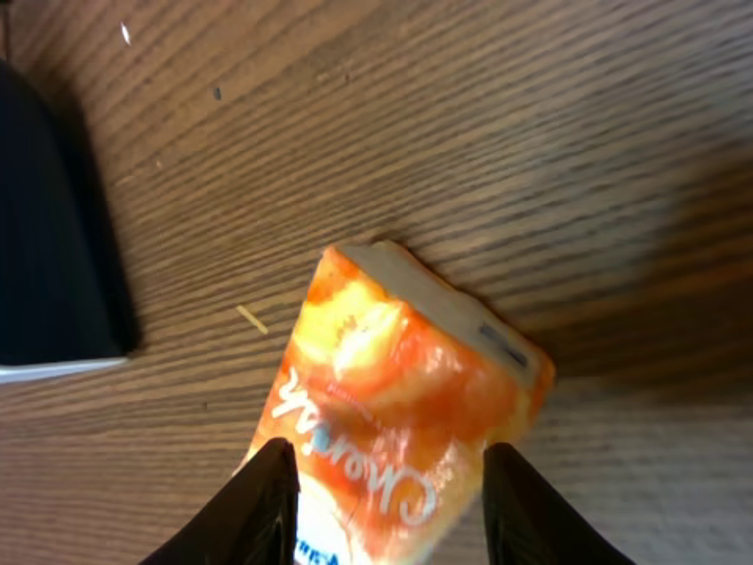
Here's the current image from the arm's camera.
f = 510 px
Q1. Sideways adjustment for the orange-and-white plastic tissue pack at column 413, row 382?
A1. 0.2 cm to the right

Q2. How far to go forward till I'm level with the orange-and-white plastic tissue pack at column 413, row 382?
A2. 1.5 cm

